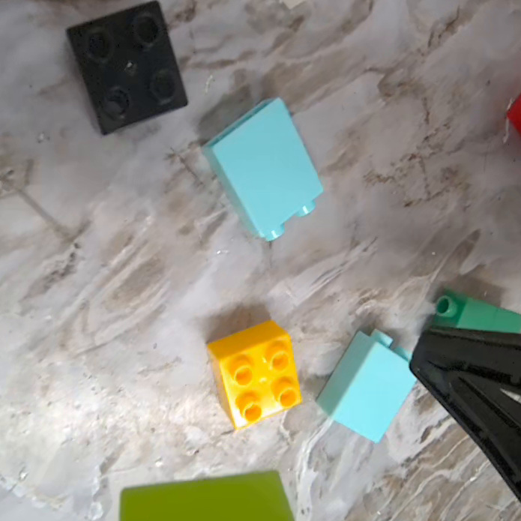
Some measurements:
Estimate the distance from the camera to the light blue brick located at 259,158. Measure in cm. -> The distance between the lens and the light blue brick located at 259,158 is 18.8 cm.
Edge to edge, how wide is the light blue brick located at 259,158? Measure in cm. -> A gripper closing on the light blue brick located at 259,158 needs an opening of about 3.4 cm.
